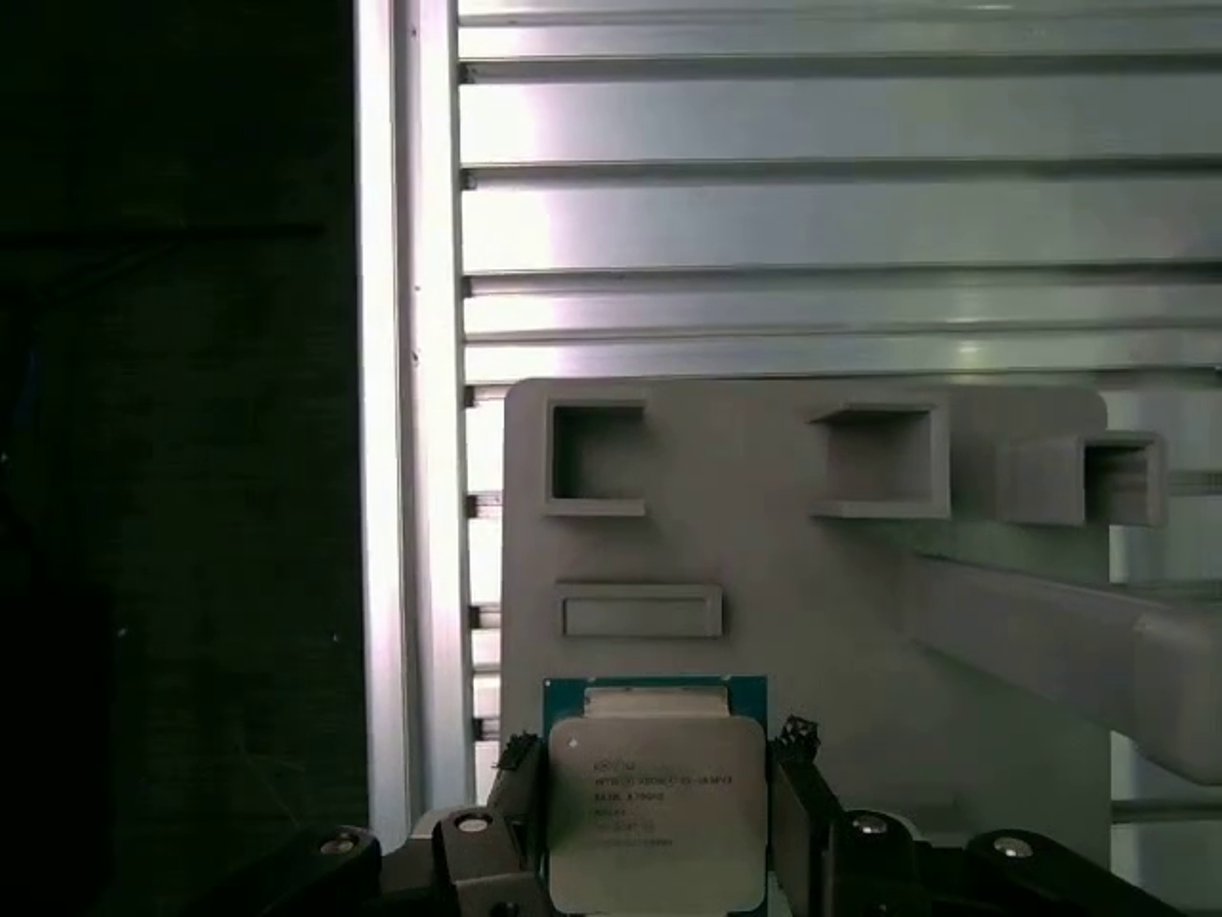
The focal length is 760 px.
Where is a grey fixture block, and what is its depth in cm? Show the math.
Location: (1079, 478)
Edge pixels: (1082, 434), (1082, 524)
Apparent span = 524 − 434 = 90 px
Actual span ≈ 2.8 cm
Distance = focal length × actual span / apparent span = 760 × 2.8 / 90 = 23.6 cm
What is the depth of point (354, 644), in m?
1.089
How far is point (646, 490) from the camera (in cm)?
26.9
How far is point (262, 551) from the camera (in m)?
1.094
